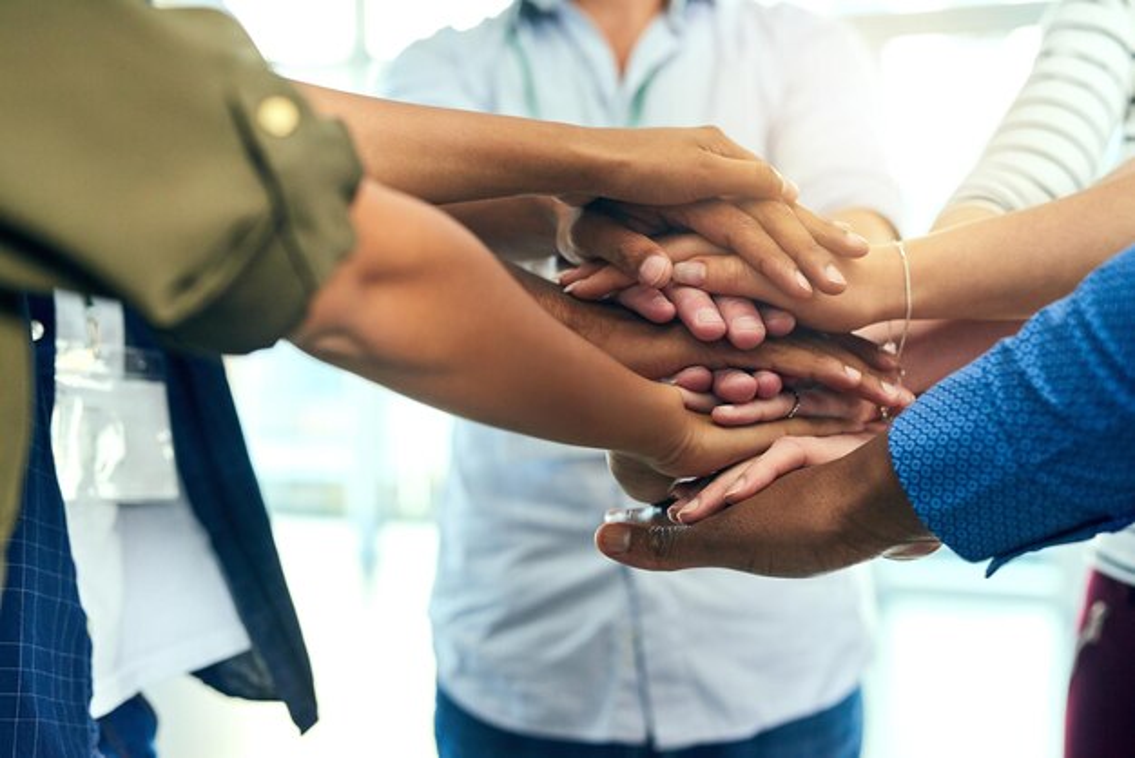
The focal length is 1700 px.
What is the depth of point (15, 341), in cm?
81.3
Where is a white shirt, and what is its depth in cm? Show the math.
Pixel: (144, 568)
Endpoints: (78, 296), (169, 677)
Size in the image = sqrt((169 - 78)^2 + (677 - 296)^2) = 392 px
Physical size ≈ 26.8 cm
Distance = focal length * physical size / size in the image = 1700 * 26.8 / 392 = 116.2 cm
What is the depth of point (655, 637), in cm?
141.9
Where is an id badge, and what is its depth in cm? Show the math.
Pixel: (109, 408)
Endpoints: (84, 298), (129, 501)
Size in the image = sqrt((129 - 84)^2 + (501 - 298)^2) = 208 px
Physical size ≈ 14.1 cm
Distance = focal length * physical size / size in the image = 1700 * 14.1 / 208 = 115.2 cm
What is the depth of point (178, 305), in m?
0.766
